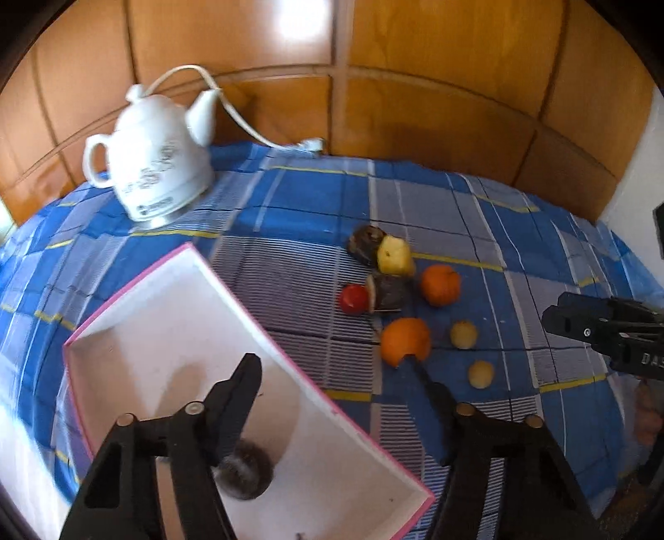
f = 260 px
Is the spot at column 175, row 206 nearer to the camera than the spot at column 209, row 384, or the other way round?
spot at column 209, row 384

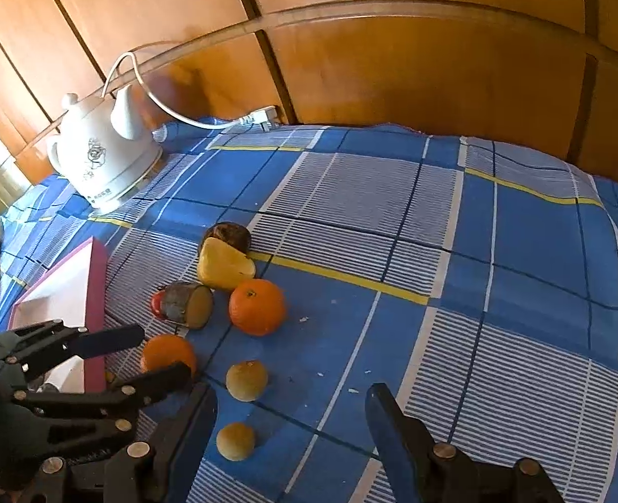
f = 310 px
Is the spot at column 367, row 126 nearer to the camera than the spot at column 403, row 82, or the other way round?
spot at column 403, row 82

